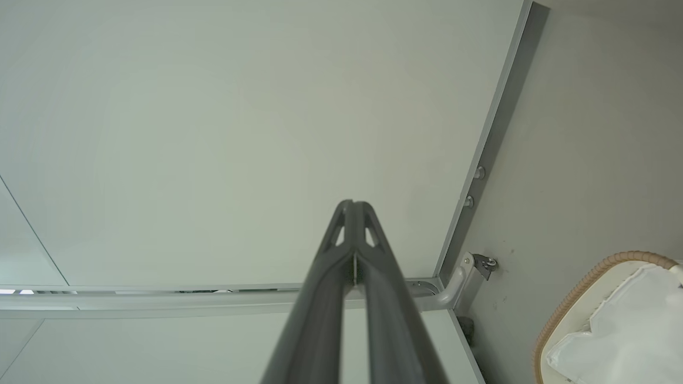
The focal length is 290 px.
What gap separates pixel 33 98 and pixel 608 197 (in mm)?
1087

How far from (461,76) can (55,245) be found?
1.101 m

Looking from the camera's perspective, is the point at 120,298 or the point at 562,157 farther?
the point at 120,298

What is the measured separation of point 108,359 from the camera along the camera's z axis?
66.6 centimetres

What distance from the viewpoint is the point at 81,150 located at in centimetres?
61.8

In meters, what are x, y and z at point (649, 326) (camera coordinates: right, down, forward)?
(0.395, 0.174, 0.347)

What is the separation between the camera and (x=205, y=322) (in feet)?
2.512

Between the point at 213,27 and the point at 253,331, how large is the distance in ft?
2.337

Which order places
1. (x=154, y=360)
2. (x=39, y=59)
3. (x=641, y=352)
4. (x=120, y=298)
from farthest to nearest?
(x=120, y=298) > (x=154, y=360) > (x=39, y=59) > (x=641, y=352)

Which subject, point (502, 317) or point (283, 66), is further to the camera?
point (502, 317)

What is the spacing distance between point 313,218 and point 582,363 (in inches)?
23.87

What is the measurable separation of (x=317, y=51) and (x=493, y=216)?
0.613 metres

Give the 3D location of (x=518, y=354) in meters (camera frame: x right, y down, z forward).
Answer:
(0.419, 0.387, 0.672)

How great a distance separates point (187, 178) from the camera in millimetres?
689

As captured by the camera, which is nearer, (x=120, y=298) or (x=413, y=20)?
(x=413, y=20)

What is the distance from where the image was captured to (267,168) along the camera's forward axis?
2.293ft

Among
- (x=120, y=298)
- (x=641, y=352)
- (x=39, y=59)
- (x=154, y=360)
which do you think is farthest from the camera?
(x=120, y=298)

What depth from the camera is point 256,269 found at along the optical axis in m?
0.875

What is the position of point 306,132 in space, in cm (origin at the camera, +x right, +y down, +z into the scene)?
(-8.0, -13.7, 66.2)

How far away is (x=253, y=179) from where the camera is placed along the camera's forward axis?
71.0 cm

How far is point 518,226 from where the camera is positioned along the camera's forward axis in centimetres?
67.7

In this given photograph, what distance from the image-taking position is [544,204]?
598 mm

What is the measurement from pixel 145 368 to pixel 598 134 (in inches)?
41.24
